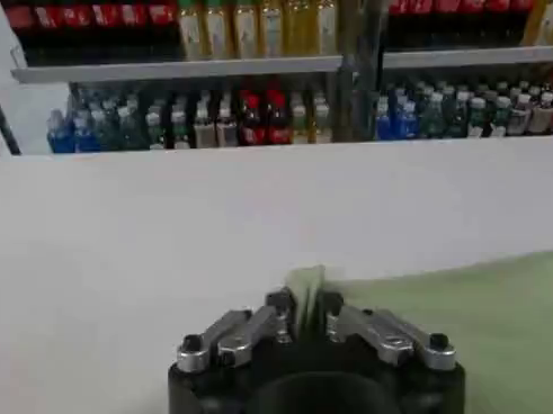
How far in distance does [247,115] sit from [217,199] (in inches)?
32.29

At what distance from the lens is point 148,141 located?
3.678ft

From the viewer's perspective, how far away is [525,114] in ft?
3.739

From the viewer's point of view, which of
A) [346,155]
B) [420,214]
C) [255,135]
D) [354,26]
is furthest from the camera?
[255,135]

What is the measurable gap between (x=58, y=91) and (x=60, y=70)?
0.618 ft

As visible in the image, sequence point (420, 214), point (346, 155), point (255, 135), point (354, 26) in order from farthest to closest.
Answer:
point (255, 135) > point (354, 26) > point (346, 155) > point (420, 214)

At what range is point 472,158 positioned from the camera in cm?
37.5

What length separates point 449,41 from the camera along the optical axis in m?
1.050

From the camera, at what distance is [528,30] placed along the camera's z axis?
3.489 ft

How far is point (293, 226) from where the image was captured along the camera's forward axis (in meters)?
0.284

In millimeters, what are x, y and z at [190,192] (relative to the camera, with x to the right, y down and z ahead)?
(-73, -12, 317)

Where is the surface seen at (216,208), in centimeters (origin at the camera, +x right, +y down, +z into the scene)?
(-4.8, 0.1, 30.1)

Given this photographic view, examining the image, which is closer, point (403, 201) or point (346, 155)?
point (403, 201)

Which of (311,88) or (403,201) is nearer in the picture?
(403,201)

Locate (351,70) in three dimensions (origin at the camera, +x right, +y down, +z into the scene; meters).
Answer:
(0.207, -0.375, 1.018)

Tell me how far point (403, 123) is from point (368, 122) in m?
0.140

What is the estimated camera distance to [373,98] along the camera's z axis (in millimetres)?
1055

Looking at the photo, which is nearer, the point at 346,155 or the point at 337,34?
the point at 346,155

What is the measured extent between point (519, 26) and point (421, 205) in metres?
1.094

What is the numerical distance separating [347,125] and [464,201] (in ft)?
2.708

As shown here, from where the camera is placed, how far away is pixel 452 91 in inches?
45.41

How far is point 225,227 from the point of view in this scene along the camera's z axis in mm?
282

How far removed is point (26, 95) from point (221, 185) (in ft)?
3.613
